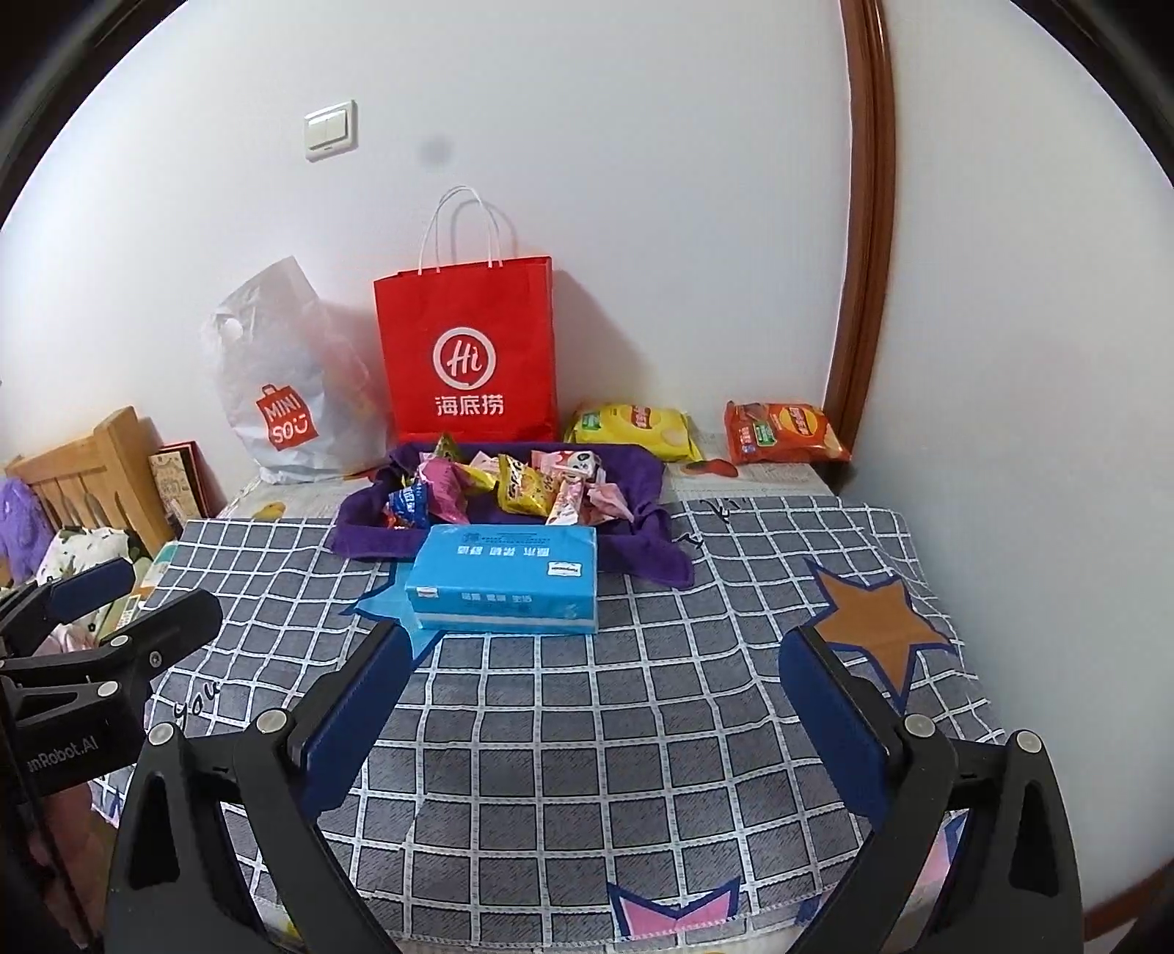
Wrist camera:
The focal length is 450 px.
[request] Can the hand, opened 0.2 m, get around the blue tissue pack @ (478, 577)?
[reply] yes
[request] At what distance from the camera does the red paper bag @ (467, 336) appear? I need it in m. A rough figure will do. Just the number.
[reply] 0.52
[request] distance from camera to the purple cloth-lined tray? I need it in m. A rough figure will do. Just the number.
[reply] 0.42
